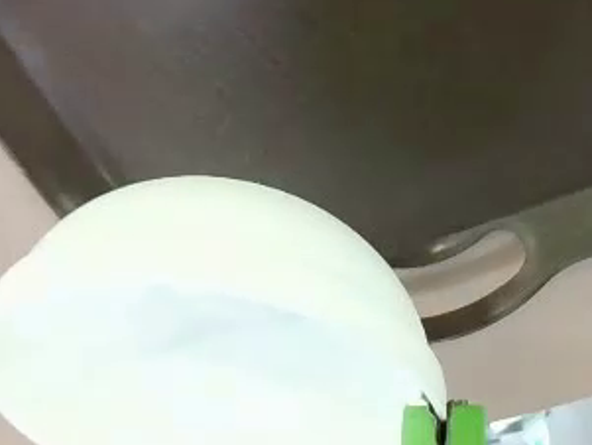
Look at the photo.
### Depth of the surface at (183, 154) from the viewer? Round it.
The surface at (183, 154) sits about 0.33 metres away.

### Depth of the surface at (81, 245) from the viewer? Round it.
The surface at (81, 245) sits about 0.14 metres away.

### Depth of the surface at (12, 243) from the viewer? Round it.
The surface at (12, 243) sits about 0.39 metres away.

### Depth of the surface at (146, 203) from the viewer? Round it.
The surface at (146, 203) sits about 0.15 metres away.

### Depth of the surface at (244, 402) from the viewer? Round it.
The surface at (244, 402) sits about 0.19 metres away.

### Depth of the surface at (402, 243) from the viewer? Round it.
The surface at (402, 243) sits about 0.34 metres away.

